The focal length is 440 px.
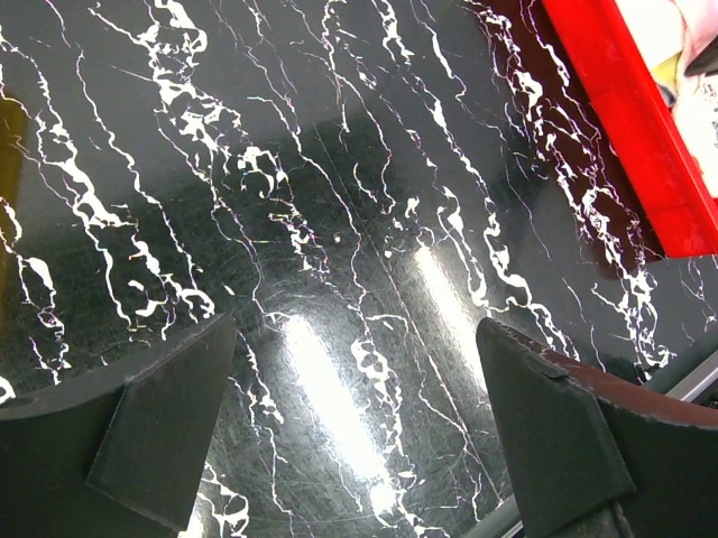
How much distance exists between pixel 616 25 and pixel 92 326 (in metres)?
0.546

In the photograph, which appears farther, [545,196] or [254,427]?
[545,196]

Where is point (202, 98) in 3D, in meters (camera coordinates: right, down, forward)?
(-0.134, -0.148, 0.368)

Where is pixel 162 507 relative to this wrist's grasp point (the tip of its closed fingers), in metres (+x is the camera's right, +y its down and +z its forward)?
(-0.043, 0.033, -0.052)

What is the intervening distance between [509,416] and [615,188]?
475 mm

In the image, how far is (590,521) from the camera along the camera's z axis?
0.259 ft

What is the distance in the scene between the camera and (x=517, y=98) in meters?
0.471

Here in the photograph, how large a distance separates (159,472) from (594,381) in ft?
0.313

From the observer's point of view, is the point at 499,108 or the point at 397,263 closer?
the point at 397,263

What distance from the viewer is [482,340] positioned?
14.7 cm

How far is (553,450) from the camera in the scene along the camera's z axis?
92 mm

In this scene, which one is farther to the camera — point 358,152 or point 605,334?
point 605,334

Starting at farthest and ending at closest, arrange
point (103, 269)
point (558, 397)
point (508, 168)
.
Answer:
1. point (508, 168)
2. point (103, 269)
3. point (558, 397)

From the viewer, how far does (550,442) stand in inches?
3.70

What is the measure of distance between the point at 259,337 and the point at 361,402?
10.4 centimetres

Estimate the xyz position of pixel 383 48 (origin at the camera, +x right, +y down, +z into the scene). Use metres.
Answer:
(0.022, -0.221, 0.428)

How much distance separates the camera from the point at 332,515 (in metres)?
0.357

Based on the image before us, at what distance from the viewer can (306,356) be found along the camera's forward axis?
14.45 inches

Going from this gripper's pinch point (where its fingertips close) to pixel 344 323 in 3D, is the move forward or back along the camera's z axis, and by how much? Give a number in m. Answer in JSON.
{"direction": "forward", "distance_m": 0.231}

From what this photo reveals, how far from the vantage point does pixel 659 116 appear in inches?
16.84

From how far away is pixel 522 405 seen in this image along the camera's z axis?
4.33 inches

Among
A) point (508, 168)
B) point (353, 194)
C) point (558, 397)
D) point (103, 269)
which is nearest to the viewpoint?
point (558, 397)

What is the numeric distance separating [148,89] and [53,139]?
0.269ft

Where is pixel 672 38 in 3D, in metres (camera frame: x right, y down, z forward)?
(0.373, -0.281, 0.517)

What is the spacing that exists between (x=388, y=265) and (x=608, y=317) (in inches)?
10.24

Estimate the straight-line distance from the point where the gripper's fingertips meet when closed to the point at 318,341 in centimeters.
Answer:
22.8

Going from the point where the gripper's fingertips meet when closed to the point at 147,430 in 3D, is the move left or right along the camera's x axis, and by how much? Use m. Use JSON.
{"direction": "left", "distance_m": 0.042}
